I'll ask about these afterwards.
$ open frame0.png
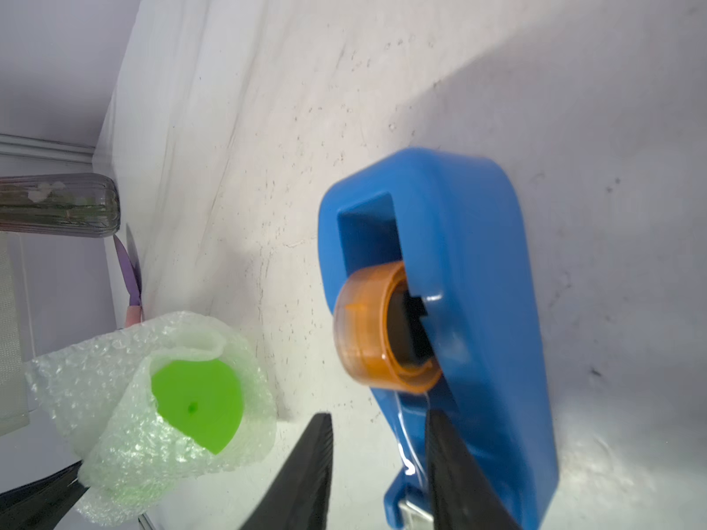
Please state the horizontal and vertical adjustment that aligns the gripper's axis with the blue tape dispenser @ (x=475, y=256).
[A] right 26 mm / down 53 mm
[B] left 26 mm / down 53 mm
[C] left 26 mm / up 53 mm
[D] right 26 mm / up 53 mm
[D] right 26 mm / up 53 mm
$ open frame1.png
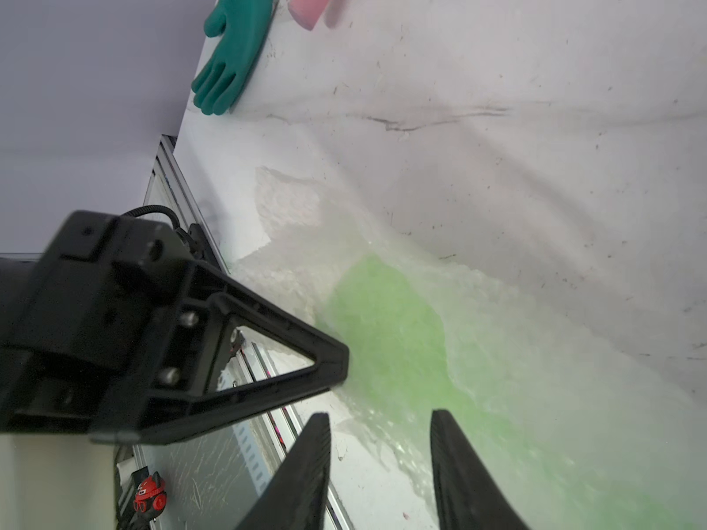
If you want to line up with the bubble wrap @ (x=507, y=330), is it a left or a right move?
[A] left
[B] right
[B] right
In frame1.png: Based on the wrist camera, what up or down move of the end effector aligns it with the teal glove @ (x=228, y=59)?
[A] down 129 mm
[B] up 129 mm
[B] up 129 mm
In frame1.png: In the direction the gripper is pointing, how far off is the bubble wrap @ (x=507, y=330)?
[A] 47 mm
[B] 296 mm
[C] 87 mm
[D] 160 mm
[C] 87 mm
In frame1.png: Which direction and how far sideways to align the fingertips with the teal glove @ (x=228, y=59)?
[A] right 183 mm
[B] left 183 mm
[B] left 183 mm
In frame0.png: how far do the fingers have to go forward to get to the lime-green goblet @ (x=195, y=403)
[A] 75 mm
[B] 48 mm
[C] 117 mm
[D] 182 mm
[A] 75 mm
